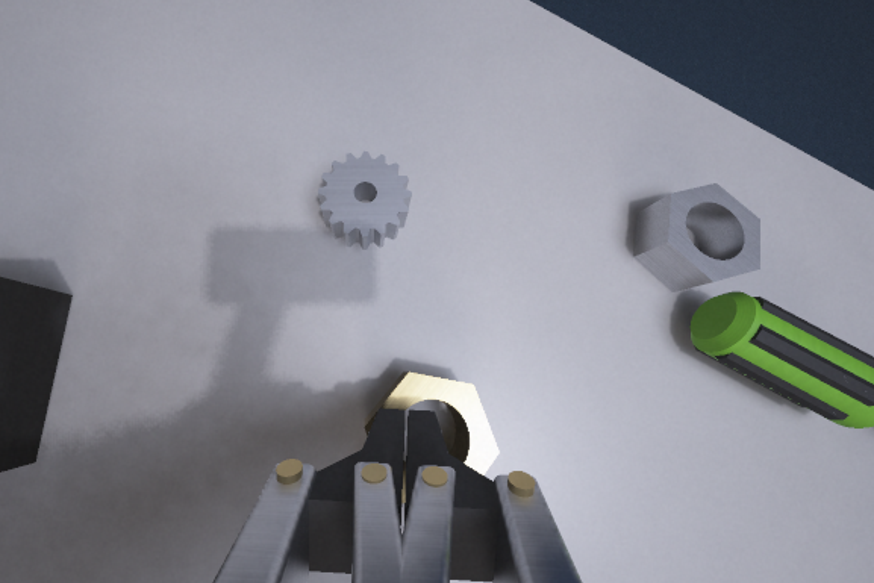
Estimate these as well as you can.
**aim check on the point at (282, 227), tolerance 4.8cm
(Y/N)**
N.

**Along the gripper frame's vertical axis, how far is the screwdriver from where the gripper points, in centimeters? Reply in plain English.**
About 1.3cm up.

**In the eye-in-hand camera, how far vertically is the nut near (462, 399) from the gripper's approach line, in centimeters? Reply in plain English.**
Around 0.4cm up, I think.

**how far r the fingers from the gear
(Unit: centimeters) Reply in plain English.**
The gear is 7.7cm away.

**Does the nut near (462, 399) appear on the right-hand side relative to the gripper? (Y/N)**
Y.

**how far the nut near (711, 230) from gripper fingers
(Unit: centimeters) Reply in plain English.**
Roughly 13.3cm.

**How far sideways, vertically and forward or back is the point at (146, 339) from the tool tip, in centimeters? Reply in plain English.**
8.1cm left, 1.6cm up and 2.3cm forward from the fingertips.

